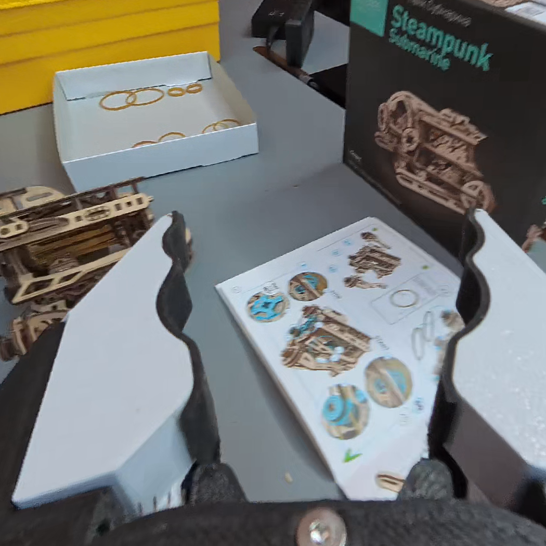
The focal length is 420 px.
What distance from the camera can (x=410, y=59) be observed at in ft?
0.871

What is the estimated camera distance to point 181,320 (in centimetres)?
11.4

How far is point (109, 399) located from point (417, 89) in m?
0.275

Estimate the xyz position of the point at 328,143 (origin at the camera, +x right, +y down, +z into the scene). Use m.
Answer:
(0.061, -0.137, 0.426)

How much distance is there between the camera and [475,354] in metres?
0.076

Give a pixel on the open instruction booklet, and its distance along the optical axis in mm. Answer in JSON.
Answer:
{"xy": [348, 338], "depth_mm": 262}

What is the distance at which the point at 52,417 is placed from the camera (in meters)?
0.075

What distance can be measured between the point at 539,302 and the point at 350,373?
0.558ft

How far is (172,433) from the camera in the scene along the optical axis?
72 mm

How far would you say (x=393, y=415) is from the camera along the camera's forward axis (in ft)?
0.769

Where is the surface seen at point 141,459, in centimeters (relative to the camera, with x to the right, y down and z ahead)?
(-1.9, 2.8, 6.8)

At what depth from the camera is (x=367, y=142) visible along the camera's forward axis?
0.350 metres

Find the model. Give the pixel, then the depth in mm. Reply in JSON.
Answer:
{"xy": [62, 246], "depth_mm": 267}

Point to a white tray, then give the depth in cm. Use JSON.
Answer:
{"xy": [83, 165], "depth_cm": 37.2}

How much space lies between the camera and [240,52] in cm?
58.3
